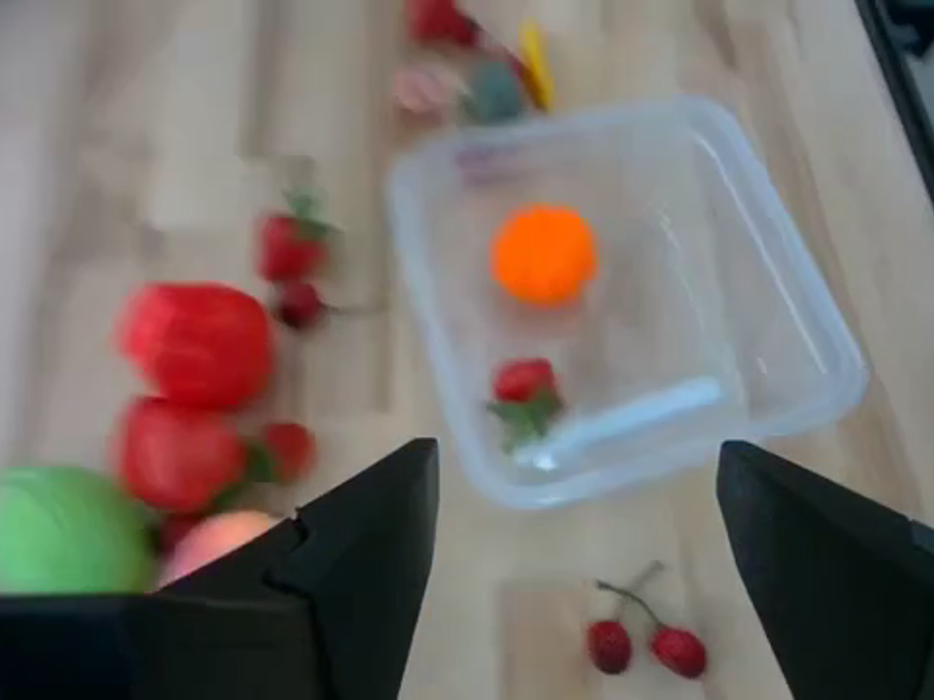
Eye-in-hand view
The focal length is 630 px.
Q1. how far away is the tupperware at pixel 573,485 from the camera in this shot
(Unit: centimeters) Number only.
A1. 23.3

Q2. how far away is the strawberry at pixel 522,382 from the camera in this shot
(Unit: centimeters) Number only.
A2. 28.3

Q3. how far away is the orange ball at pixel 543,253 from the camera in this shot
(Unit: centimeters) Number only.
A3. 29.8

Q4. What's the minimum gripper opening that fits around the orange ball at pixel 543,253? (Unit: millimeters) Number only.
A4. 51

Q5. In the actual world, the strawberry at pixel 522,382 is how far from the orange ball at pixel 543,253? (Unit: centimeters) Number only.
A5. 6.3

